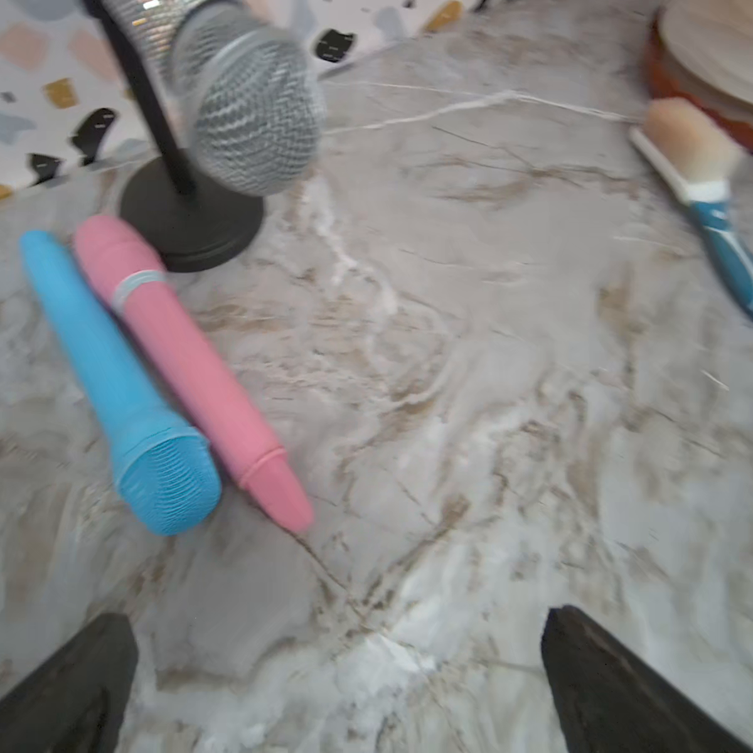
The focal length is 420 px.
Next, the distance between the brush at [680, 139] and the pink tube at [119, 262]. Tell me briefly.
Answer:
~0.401 meters
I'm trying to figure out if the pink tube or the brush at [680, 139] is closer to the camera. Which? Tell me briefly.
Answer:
Should be the pink tube.
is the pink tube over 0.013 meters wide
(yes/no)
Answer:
Yes
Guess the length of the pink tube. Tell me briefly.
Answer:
Somewhere around 0.226 meters.
